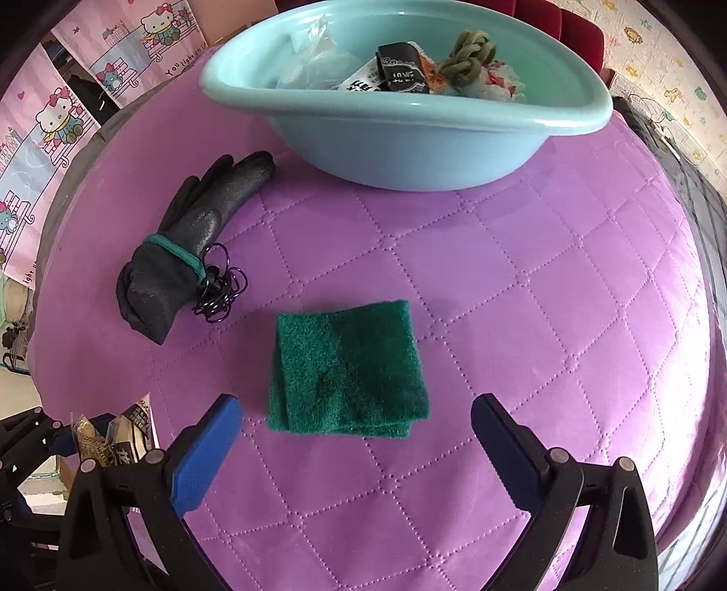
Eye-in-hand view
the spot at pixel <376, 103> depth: 7 centimetres
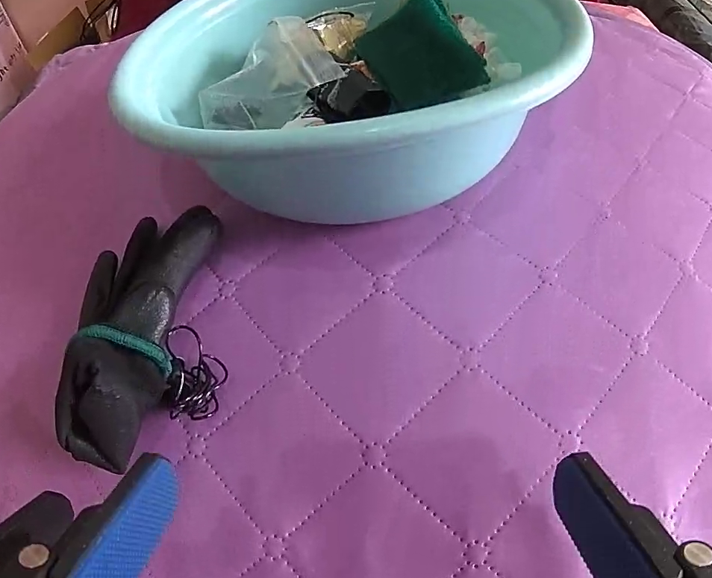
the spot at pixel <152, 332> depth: 20 centimetres
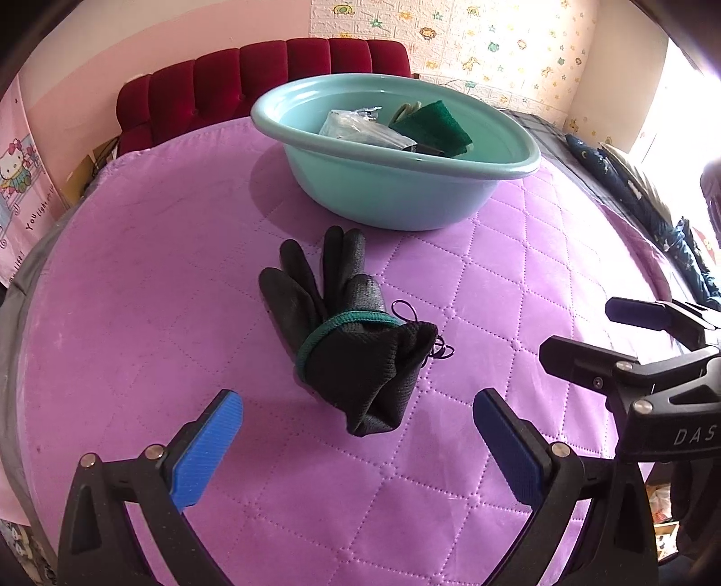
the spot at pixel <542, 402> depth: 16 centimetres
